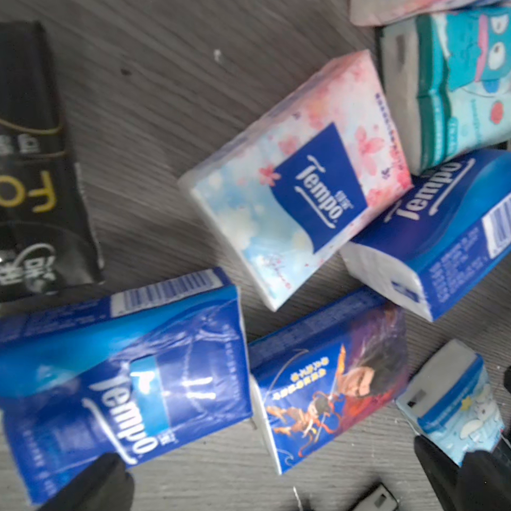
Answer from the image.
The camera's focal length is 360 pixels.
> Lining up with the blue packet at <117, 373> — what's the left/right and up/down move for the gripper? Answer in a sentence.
Move the gripper 51 mm left and 14 mm up.
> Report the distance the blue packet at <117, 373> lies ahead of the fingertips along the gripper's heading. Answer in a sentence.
That'd be 21 mm.
